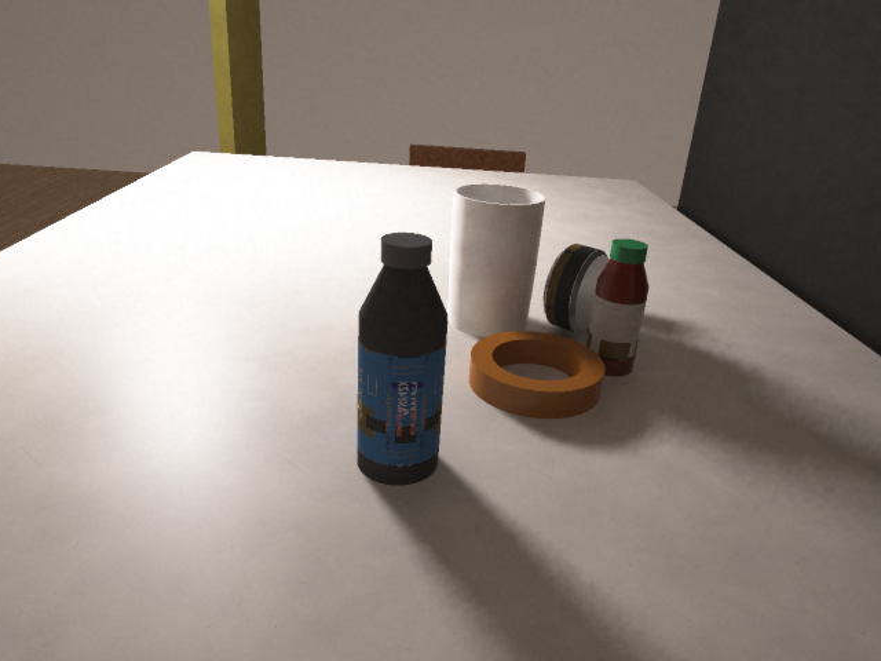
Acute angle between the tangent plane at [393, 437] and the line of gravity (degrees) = 0
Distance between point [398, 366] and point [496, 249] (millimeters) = 244
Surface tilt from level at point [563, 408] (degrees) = 90
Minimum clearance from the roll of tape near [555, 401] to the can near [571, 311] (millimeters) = 40
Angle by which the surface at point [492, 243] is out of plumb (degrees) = 1
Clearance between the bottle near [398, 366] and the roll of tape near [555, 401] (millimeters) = 78
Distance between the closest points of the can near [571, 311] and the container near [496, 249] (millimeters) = 13
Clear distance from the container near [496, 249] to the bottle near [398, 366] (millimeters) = 189
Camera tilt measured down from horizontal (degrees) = 24
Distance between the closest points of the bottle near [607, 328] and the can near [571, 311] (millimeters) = 28
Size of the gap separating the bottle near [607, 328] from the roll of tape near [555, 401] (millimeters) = 7
